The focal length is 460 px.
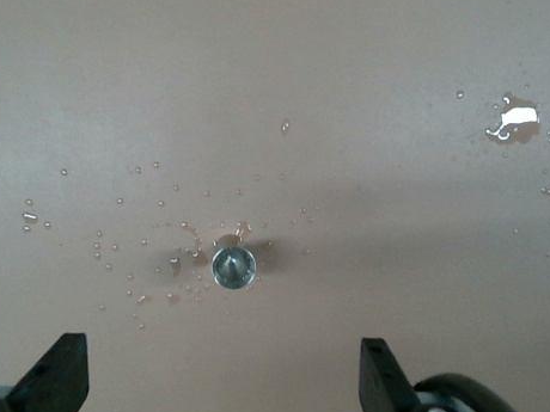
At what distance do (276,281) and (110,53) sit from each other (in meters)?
0.369

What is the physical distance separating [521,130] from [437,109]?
0.127 meters

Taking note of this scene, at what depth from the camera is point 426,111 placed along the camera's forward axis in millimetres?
632

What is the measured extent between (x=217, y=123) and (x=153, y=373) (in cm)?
34.3

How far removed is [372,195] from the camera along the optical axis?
63.4cm

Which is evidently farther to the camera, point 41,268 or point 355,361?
point 355,361

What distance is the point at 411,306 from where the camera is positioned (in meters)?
0.654

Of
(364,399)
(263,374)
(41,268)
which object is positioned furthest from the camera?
(263,374)

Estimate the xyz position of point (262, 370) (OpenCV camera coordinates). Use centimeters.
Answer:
(-1.8, 22.3, 63.6)

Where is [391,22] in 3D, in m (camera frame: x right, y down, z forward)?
(0.156, -0.247, 0.615)

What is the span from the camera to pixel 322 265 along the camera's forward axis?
0.633 meters

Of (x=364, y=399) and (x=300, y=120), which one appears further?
(x=300, y=120)

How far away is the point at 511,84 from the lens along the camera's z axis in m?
0.644

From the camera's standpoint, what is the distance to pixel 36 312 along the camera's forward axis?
59.4 centimetres

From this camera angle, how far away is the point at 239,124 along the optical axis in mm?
604

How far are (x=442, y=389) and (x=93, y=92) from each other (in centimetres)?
55.1

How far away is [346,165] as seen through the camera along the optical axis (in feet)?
2.052

